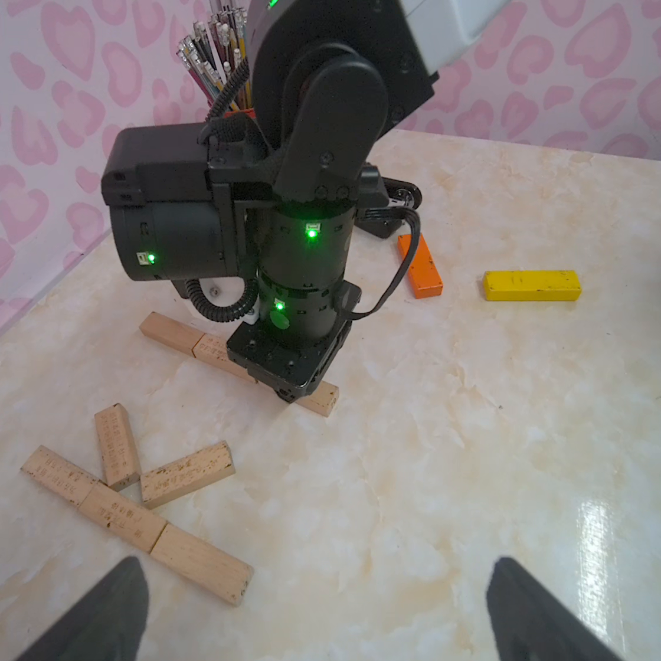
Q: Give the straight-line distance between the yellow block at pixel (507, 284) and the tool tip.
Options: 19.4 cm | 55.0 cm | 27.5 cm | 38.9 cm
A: 38.9 cm
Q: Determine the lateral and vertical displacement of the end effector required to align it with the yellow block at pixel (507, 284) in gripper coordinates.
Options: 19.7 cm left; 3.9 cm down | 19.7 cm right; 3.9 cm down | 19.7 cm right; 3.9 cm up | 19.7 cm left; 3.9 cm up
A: 19.7 cm right; 3.9 cm down
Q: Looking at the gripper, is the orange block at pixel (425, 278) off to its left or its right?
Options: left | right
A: right
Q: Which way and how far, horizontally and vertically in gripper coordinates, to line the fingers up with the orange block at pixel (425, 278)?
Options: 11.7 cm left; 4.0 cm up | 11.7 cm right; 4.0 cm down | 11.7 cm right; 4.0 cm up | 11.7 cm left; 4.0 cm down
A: 11.7 cm right; 4.0 cm down
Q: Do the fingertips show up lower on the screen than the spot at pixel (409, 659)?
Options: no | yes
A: no
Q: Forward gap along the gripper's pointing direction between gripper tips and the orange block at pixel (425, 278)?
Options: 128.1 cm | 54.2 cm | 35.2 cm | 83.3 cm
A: 35.2 cm
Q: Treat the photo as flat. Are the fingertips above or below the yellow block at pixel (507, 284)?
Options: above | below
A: below
